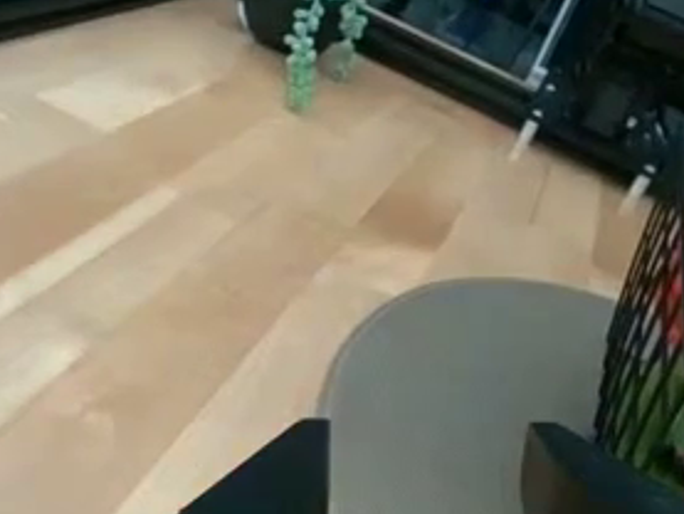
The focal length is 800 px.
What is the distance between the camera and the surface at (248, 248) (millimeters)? The depth is 411mm.
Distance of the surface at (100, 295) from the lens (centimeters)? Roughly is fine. Its depth is about 34cm.
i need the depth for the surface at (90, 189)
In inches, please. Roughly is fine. I'd estimate 16in.
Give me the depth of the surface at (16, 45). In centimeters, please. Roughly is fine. 51cm, roughly.
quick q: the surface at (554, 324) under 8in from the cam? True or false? false
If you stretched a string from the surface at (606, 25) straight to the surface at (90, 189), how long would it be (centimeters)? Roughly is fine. I get 48cm.
